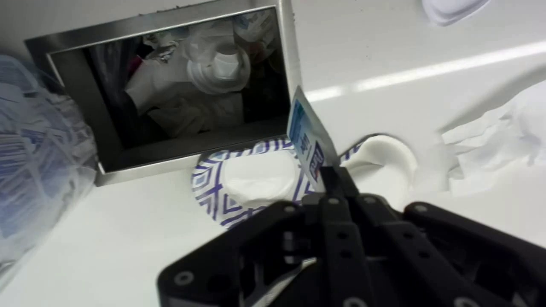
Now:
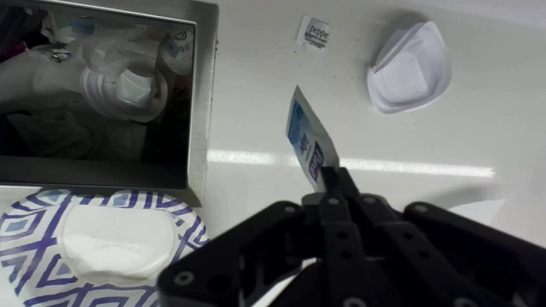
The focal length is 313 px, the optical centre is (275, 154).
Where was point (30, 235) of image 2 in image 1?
[208, 184]
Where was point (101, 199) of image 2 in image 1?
[248, 150]
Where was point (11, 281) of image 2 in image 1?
[208, 213]
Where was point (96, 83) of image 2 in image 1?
[198, 70]
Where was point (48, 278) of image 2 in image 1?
[227, 208]
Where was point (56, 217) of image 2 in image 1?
[218, 170]
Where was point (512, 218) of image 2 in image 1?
out of view
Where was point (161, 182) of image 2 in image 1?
[276, 131]
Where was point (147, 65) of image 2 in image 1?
[229, 43]
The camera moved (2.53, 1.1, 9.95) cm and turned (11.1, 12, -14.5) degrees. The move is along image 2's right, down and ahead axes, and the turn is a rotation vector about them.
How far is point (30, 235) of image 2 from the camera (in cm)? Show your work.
In image 1: (208, 184)
Lens distortion: small
With the camera's turn undone = (208, 184) rotated by (-11.1, -12, 14.5) degrees = (118, 222)
Parallax in x = 118 - 30 = 88 px
Pixels from centre = 118 - 275 = -157 px
Depth = (focal length * move right - pixels from centre * move ahead) / parallax = (313 * 2.53 - (-157) * 9.95) / 88 = (791.89 - (-1562.15)) / 88 = 2354.04 / 88 = 26.8 cm
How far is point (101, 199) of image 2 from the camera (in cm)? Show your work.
In image 1: (248, 150)
Lens distortion: small
With the camera's turn undone = (248, 150) rotated by (-11.1, -12, 14.5) degrees = (173, 196)
Parallax in x = 173 - 101 = 72 px
Pixels from centre = 173 - 275 = -102 px
Depth = (focal length * move right - pixels from centre * move ahead) / parallax = (313 * 2.53 - (-102) * 9.95) / 72 = (791.89 - (-1014.9)) / 72 = 1806.79 / 72 = 25.1 cm
